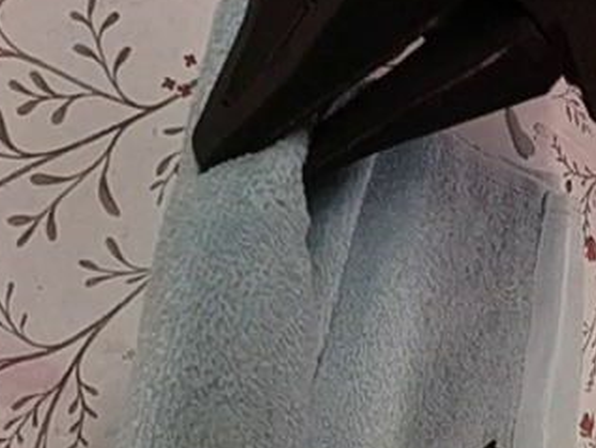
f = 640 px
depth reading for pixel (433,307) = 19.9 centimeters.
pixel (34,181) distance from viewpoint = 15.1 centimeters.
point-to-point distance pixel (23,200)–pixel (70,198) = 1.2 centimeters.
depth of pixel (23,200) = 14.8 centimeters.
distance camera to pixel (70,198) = 15.5 centimeters.
